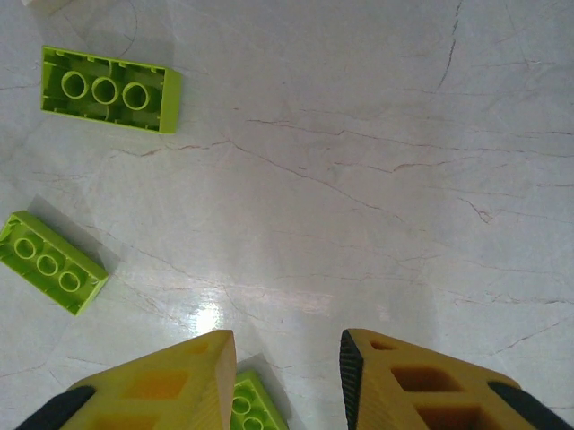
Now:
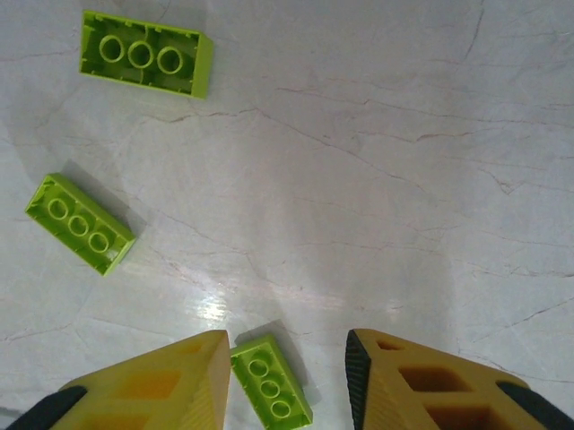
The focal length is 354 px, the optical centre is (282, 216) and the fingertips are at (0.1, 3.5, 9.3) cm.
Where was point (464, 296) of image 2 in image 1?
[447, 325]
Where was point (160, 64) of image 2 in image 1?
[125, 100]
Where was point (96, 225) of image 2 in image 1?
[66, 264]
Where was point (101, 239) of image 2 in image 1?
[72, 278]
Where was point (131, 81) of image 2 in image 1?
[96, 117]
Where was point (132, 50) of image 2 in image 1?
[96, 86]
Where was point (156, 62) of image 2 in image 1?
[121, 98]
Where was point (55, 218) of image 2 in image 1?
[22, 257]
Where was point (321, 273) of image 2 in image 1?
[301, 306]
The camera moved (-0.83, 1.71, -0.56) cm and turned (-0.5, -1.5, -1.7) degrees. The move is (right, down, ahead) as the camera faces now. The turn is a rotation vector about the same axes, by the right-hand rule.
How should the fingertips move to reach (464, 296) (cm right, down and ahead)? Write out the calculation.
In image 1: (447, 325)
Lens distortion: small
With the camera's turn undone = (447, 325) rotated by (0.5, 1.5, 1.7) degrees = (455, 328)
Parallax in y = 328 - 296 = 32 px
Pixels from centre = 328 - 216 = 112 px
Depth = (focal length × move down - pixels from centre × move ahead) / parallax = (354 × 1.71 - 112 × (-0.56)) / 32 = (605.34 - (-62.72)) / 32 = 668.06 / 32 = 20.9 cm
Right of the camera = (x - centre x) × depth / focal length = (464 - 282) × 20.9 / 354 = 10.7 cm
Down from the camera = (y - centre y) × depth / focal length = (296 - 216) × 20.9 / 354 = 4.7 cm
From the fingertips = (right, down, depth) - fingertips = (10.7, 4.7, 20.9) - (0.1, 3.5, 9.3) = (10.6, 1.2, 11.6) cm
Between the fingers? no
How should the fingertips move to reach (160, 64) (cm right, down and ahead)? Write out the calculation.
In image 1: (125, 100)
Lens distortion: small
With the camera's turn undone = (125, 100) rotated by (0.5, 1.5, 1.7) degrees = (139, 93)
Parallax in y = 93 - 64 = 29 px
Pixels from centre = 93 - 216 = -123 px
Depth = (focal length × move down - pixels from centre × move ahead) / parallax = (354 × 1.71 - (-123) × (-0.56)) / 29 = (605.34 - 68.88) / 29 = 536.46 / 29 = 18.5 cm
Right of the camera = (x - centre x) × depth / focal length = (160 - 282) × 18.5 / 354 = -6.4 cm
Down from the camera = (y - centre y) × depth / focal length = (64 - 216) × 18.5 / 354 = -7.9 cm
From the fingertips = (right, down, depth) - fingertips = (-6.4, -7.9, 18.5) - (0.1, 3.5, 9.3) = (-6.5, -11.4, 9.2) cm
Between the fingers? no
